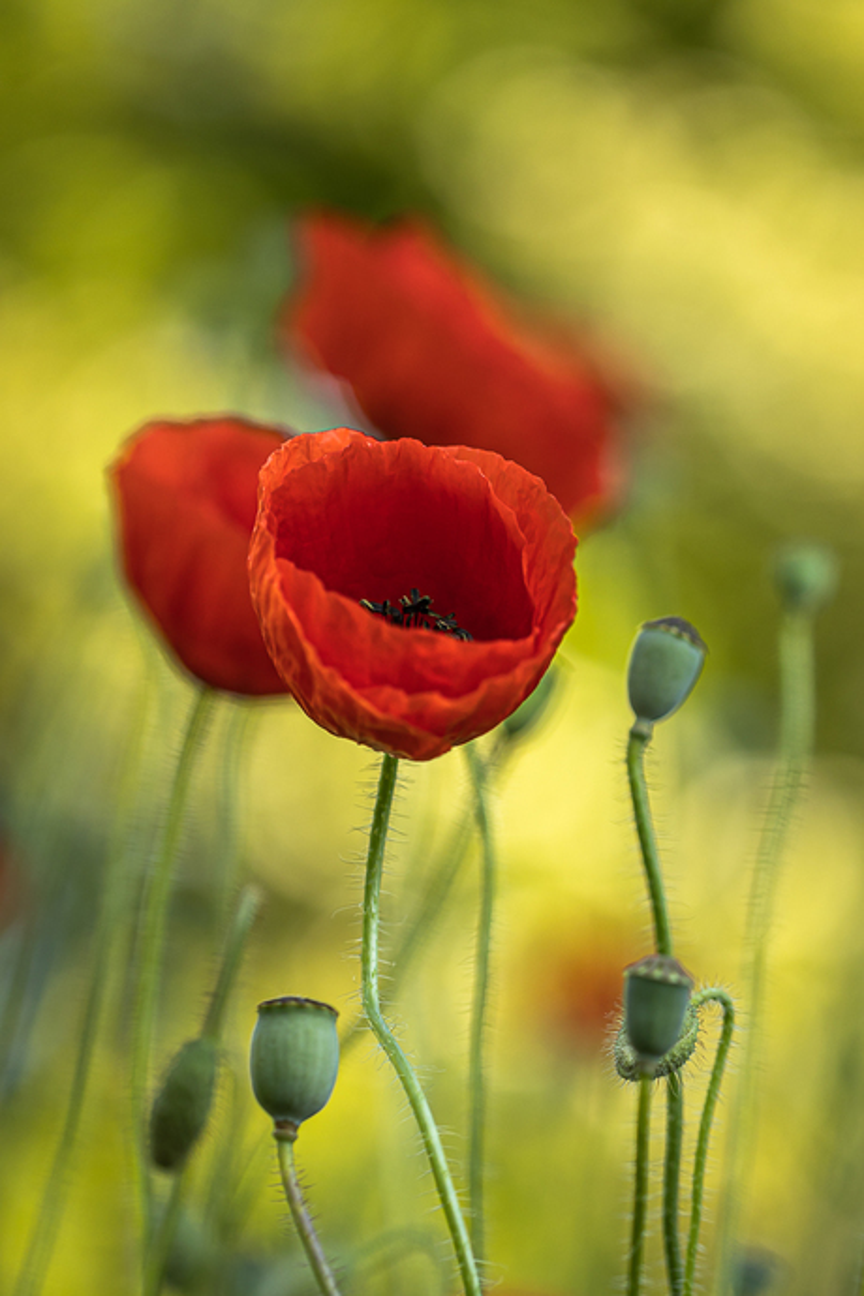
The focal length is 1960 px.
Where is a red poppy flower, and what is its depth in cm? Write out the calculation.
Pixel: (449, 357)
Endpoints: (299, 245), (611, 470)
Size in the image = √((611 − 299)² + (470 − 245)²) = 385 px
True size ≈ 6.7 cm
Distance = focal length × true size / size in the image = 1960 × 6.7 / 385 = 34.1 cm
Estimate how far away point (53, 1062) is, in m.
0.403
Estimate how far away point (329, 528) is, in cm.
20.8
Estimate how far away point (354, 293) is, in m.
0.342
